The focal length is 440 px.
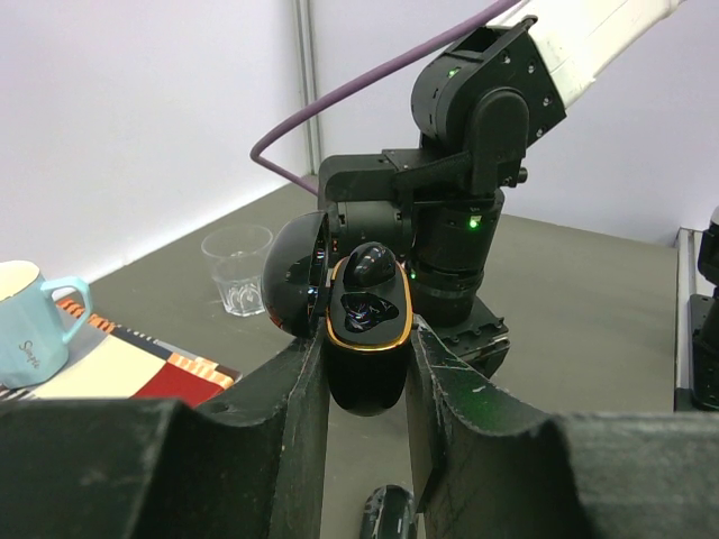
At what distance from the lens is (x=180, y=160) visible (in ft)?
2.385

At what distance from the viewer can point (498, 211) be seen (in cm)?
28.1

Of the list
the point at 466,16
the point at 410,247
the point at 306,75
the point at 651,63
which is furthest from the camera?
the point at 306,75

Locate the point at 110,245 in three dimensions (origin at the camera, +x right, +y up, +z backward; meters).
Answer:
(-0.388, 0.038, -0.663)

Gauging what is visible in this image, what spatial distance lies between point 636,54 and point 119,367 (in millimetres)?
787

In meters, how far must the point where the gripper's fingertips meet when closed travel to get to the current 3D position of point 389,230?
0.126

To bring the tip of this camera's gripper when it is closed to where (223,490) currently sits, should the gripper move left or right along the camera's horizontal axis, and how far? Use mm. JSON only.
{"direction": "left", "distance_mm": 18}

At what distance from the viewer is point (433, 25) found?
0.751 meters

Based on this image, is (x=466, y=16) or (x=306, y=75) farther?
(x=306, y=75)

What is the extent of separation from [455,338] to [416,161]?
0.137 m

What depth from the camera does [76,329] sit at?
1.493 ft

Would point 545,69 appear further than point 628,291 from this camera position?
No

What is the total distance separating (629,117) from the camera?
0.663 m

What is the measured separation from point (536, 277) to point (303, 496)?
572mm

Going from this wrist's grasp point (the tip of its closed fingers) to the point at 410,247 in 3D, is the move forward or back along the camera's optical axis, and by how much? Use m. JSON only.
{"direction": "forward", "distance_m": 0.129}

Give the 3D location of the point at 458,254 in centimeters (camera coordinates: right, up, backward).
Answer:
(6.2, 1.0, -28.9)

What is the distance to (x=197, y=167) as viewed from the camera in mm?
759

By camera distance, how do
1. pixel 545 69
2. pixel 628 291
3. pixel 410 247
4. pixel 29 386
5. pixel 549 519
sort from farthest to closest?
pixel 628 291, pixel 29 386, pixel 410 247, pixel 545 69, pixel 549 519

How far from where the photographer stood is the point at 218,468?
49 millimetres

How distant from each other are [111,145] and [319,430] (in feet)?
2.186

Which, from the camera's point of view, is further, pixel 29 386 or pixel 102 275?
pixel 102 275

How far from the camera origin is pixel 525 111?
0.755ft

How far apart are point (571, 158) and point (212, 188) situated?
2.067 ft

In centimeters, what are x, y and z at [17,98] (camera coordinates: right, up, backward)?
(-41.7, 20.6, -52.0)

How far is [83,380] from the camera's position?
0.450m

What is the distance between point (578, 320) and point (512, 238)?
0.209 m

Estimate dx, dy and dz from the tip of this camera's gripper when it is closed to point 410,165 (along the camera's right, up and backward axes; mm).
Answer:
(26, 82, -113)
